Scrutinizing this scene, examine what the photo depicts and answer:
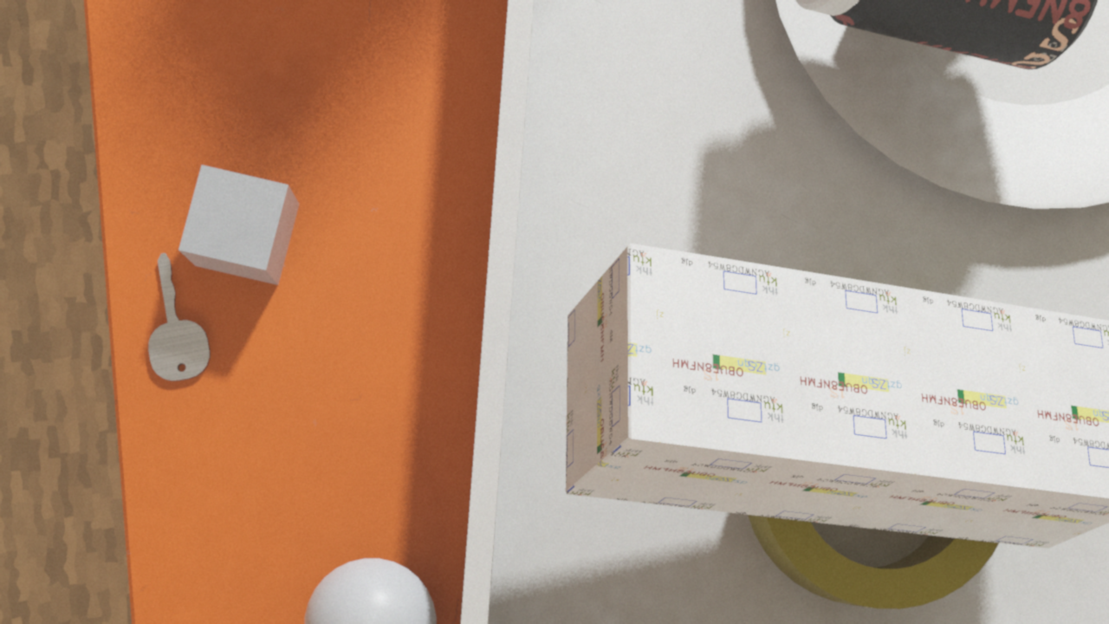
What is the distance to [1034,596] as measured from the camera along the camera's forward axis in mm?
731

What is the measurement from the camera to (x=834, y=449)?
1.905 ft

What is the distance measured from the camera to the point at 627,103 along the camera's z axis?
0.759 meters

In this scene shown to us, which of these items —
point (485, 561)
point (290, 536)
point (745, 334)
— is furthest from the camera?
point (290, 536)

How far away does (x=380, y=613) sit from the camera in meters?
0.669

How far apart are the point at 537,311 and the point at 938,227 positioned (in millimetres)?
193

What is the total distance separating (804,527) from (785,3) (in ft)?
0.795

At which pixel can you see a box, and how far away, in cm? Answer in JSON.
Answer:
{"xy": [835, 401], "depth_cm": 58.8}

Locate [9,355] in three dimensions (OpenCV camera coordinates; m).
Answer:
(-0.461, 0.037, 1.362)

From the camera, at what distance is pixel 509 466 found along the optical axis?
73.2 centimetres

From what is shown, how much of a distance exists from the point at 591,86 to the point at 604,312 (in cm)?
19.2

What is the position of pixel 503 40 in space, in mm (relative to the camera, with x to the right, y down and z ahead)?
(-24, -129, 765)

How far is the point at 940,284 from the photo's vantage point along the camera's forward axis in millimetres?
751

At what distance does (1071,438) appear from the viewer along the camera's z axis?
2.021 feet

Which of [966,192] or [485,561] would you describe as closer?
[485,561]

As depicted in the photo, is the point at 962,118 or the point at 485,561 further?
the point at 962,118

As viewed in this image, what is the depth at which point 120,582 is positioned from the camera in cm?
133.7

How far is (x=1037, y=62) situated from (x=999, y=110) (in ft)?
0.226
